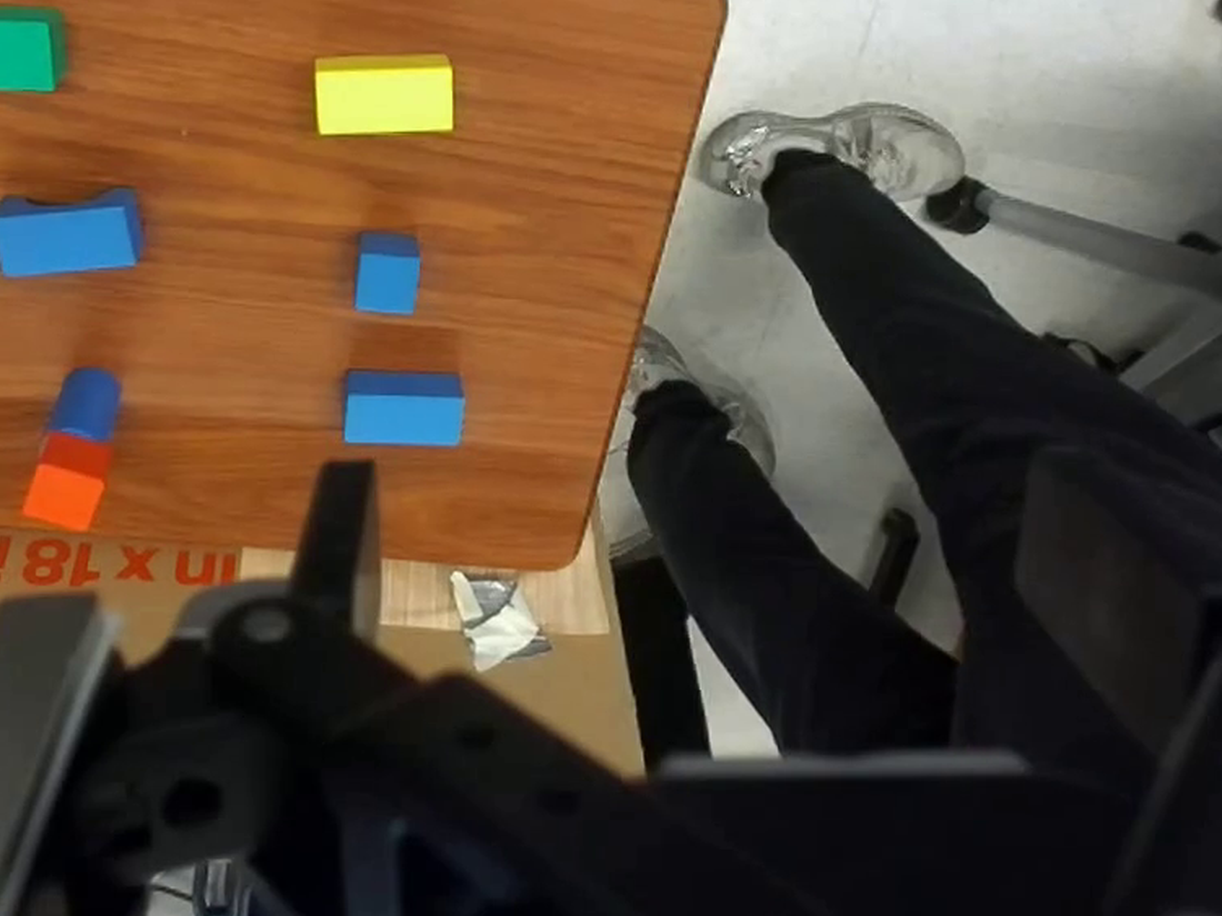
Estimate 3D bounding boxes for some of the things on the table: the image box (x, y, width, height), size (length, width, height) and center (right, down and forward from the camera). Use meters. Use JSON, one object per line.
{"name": "blue rectangular block", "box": [353, 231, 67, 85], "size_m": [0.031, 0.029, 0.029], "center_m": [-0.107, -0.090, 0.560]}
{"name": "blue rectangular block", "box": [47, 368, 75, 76], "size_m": [0.027, 0.017, 0.054], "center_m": [-0.249, -0.028, 0.553]}

